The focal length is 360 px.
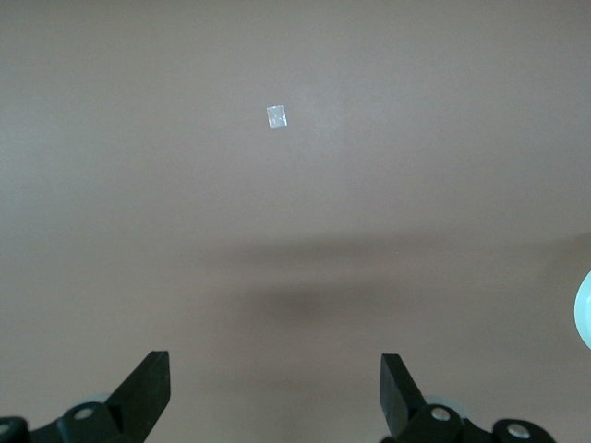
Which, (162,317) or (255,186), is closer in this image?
(255,186)

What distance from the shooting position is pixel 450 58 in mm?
465

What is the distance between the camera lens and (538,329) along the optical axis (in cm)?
52.5

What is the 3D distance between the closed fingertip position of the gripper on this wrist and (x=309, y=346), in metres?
0.412

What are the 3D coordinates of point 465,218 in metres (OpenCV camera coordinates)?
(0.236, -0.010, 0.502)

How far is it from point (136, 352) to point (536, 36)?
2.408 ft

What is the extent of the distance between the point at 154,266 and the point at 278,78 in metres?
0.332

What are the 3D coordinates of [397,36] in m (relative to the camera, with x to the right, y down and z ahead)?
(0.130, -0.247, 0.465)

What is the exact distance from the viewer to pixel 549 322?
1.712 ft

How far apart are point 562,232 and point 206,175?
51.0 centimetres

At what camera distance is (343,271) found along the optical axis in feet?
1.737

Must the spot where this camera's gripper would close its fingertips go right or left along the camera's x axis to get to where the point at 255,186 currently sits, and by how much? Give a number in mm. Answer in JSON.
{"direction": "left", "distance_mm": 51}

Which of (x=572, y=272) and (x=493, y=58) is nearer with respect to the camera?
(x=493, y=58)

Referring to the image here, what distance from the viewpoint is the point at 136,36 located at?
487 millimetres

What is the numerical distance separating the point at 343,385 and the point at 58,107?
1.962 ft

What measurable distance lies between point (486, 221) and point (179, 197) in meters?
0.441

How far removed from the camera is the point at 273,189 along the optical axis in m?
0.513

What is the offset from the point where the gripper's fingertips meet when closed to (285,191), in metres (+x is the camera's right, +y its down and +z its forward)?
(-0.008, -0.111, 0.349)

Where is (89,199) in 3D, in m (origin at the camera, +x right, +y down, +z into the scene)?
(-0.316, -0.039, 0.536)

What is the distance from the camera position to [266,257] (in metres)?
0.533

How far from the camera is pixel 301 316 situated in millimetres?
547

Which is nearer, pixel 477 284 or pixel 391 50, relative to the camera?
pixel 391 50

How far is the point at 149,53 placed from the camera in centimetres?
49.0

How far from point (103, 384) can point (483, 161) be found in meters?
0.688

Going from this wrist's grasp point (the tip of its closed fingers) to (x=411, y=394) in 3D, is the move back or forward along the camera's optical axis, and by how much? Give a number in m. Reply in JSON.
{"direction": "back", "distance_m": 0.049}
